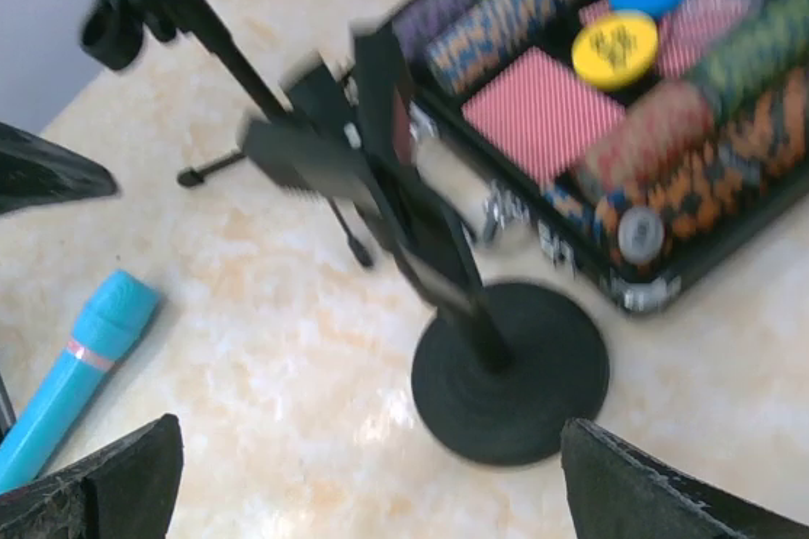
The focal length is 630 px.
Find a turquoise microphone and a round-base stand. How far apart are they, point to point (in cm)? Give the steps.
Turquoise microphone: at (119, 308), depth ~ 45.8 cm
Round-base stand: at (497, 414), depth ~ 34.0 cm
Gap in the image plane ~ 26.3 cm
Depth gap = 45.8 - 34.0 = 11.8 cm
Straight-line distance = sqrt(gap in the image plane**2 + depth gap**2) = sqrt(26.3**2 + 11.8**2) = 28.8 cm
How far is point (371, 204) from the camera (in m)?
0.162
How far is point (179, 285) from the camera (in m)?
0.494
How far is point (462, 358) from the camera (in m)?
0.356
